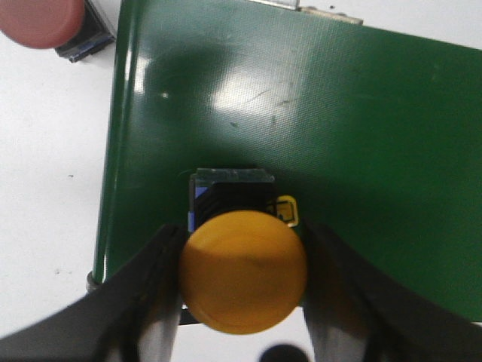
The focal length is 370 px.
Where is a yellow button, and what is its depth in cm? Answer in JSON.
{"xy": [243, 271], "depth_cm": 10.5}
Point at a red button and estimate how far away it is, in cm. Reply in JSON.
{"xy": [41, 24], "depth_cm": 15.6}
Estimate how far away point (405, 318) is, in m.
0.068
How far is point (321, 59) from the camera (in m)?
0.178
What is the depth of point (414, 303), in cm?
7.5
